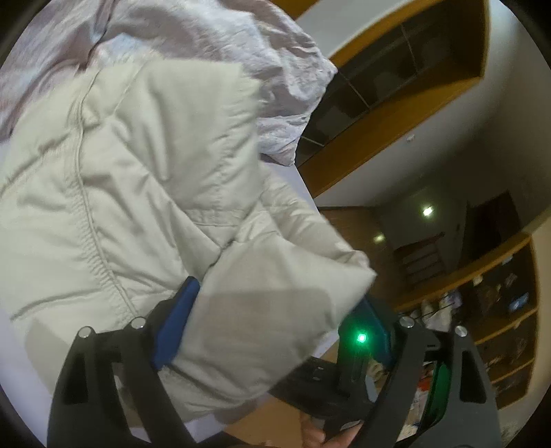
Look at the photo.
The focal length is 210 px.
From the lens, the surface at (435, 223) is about 2.76 meters away.
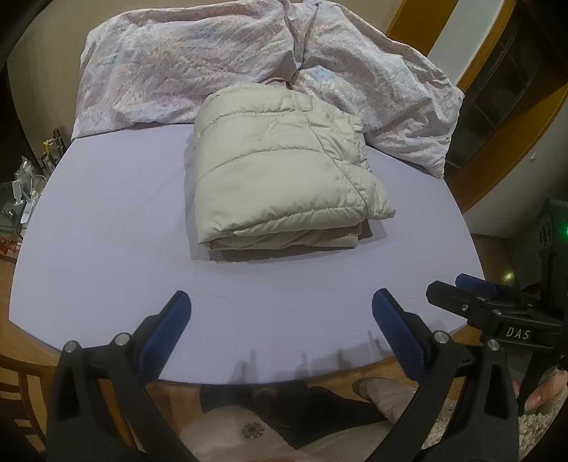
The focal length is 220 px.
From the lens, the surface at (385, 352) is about 0.29 meters away.
